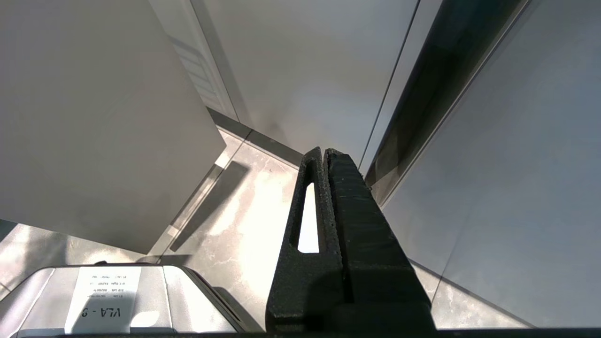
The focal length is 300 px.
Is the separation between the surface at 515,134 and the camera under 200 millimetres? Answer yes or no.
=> No.
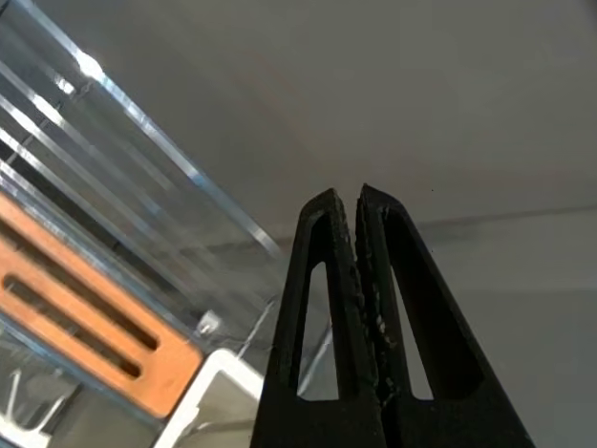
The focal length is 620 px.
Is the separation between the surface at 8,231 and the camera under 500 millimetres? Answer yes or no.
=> Yes.
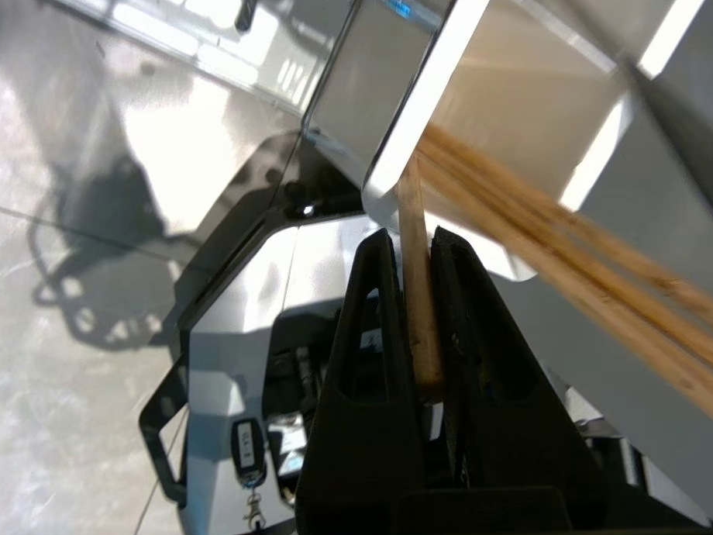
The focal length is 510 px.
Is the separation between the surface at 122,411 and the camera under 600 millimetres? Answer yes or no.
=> No.
